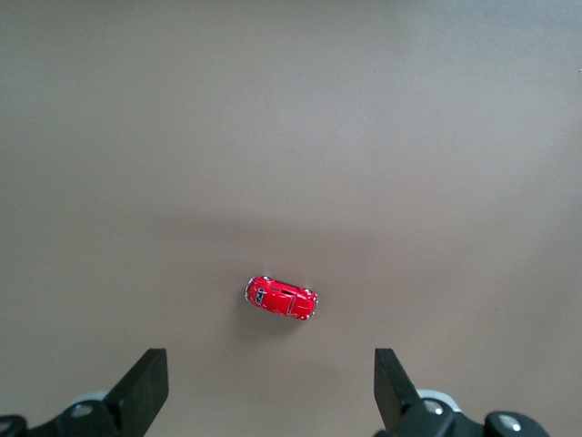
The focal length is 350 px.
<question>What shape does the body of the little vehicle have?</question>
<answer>Rounded and oblong</answer>
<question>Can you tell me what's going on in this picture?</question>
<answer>A small red toy car sits by itself on a plain grayish-beige surface, seen from above. Two dark gripper fingers reach in from the bottom corners, with the car lying ahead of the gap between them. The rest of the surface is empty apart from soft shadows and a faint sheen of light.</answer>
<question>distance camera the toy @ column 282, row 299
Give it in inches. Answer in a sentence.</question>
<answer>The picture puts the toy @ column 282, row 299 at a depth of 20.6in.</answer>
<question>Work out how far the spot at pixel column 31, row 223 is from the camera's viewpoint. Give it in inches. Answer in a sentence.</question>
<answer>The z-distance from the camera to the spot at pixel column 31, row 223 is 21.3in.</answer>
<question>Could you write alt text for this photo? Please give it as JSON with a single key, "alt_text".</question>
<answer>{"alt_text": "Overhead view of a small red toy car on a plain grayish-beige surface, with two black gripper fingers at the bottom edge."}</answer>
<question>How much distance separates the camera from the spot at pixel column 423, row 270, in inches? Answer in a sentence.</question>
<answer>The estimated depth of the spot at pixel column 423, row 270 from the camera is 21.9in.</answer>
